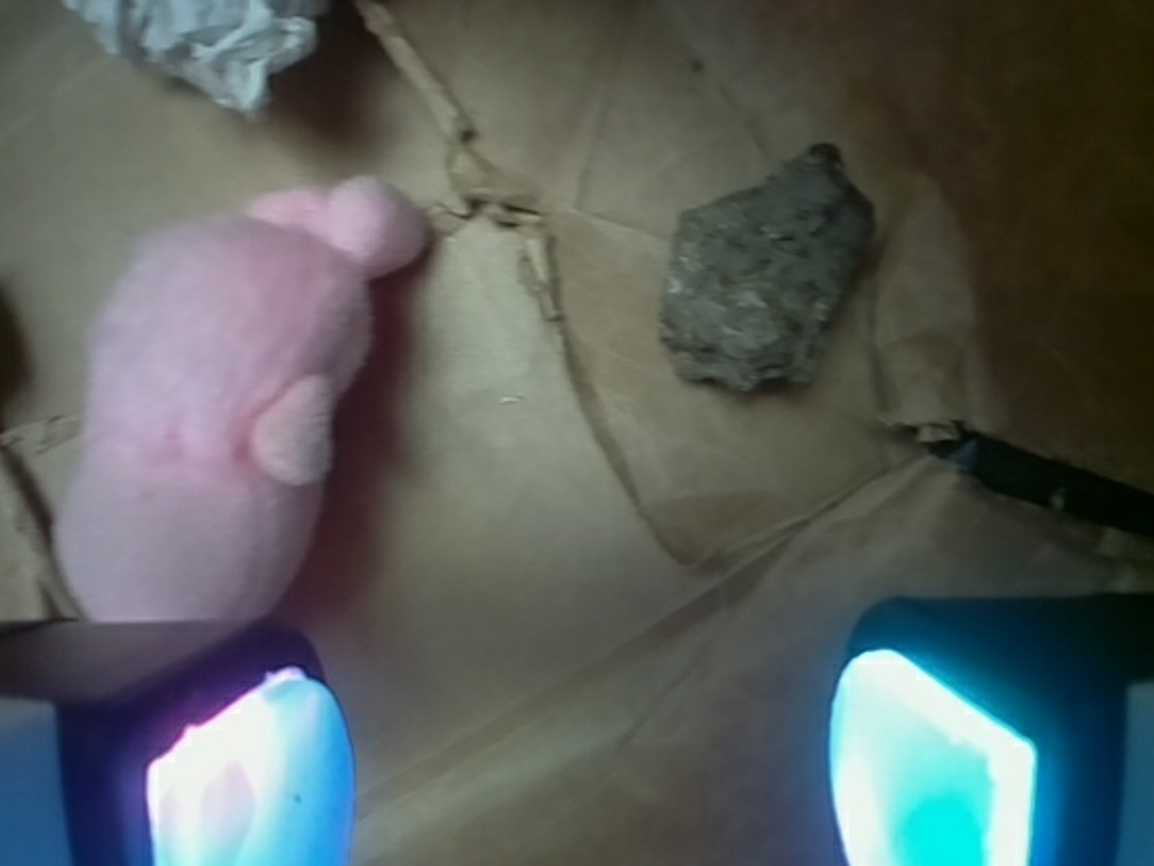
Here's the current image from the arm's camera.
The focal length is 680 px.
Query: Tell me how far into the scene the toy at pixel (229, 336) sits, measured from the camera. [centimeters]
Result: 9.0 centimeters
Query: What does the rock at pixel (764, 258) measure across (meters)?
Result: 0.029 meters
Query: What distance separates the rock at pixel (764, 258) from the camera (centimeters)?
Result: 10.9 centimeters
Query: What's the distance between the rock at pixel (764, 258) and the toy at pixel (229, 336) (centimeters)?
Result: 8.1 centimeters
